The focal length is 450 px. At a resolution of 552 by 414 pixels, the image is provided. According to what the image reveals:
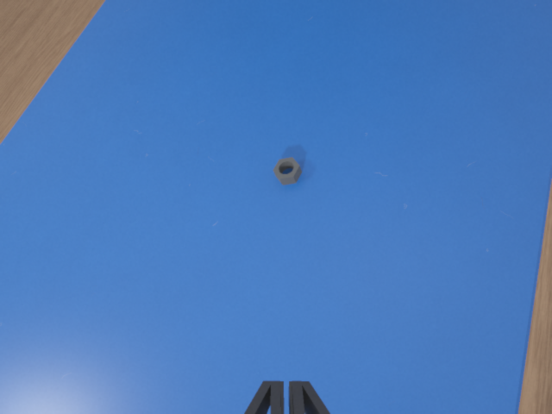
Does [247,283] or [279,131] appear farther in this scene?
[279,131]

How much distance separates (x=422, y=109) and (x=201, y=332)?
0.812ft

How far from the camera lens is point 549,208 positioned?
1143 millimetres

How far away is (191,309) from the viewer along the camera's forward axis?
0.338 meters

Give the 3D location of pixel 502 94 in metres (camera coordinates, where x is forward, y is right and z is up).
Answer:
(0.361, 0.180, 0.089)

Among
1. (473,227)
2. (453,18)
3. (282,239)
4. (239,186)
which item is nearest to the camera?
(473,227)

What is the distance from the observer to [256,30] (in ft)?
1.556

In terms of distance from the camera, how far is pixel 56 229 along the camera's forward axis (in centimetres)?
41.0

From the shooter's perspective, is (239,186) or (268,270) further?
(239,186)

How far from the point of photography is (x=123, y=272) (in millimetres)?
369

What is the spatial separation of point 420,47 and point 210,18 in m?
0.234

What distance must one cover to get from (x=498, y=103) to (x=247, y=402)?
29.1cm

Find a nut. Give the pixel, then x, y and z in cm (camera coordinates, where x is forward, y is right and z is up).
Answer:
(285,166), at (37.4, 0.7, 3.4)

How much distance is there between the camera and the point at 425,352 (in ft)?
0.929

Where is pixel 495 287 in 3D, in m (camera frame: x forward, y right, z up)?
(0.291, 0.141, -0.052)

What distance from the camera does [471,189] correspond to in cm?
32.8

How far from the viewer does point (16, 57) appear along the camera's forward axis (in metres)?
2.103

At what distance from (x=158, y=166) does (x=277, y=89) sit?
13.2cm
